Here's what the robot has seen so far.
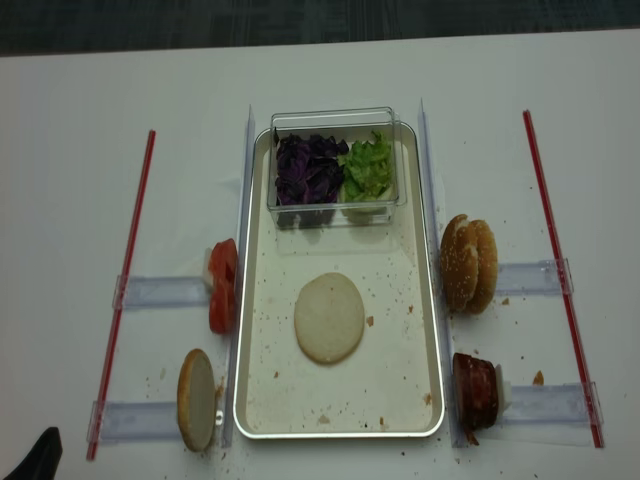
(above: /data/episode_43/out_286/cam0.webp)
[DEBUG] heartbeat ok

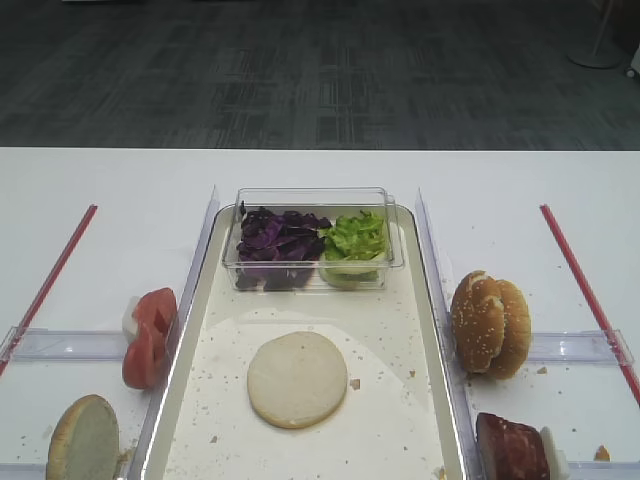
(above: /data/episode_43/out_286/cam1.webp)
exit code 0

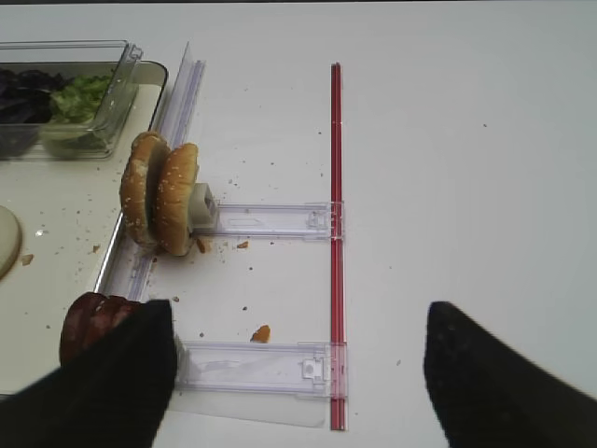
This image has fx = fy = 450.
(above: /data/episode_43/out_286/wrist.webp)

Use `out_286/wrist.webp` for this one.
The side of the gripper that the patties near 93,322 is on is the left.
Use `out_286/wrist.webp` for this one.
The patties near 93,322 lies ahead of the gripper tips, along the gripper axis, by 14.6 cm.
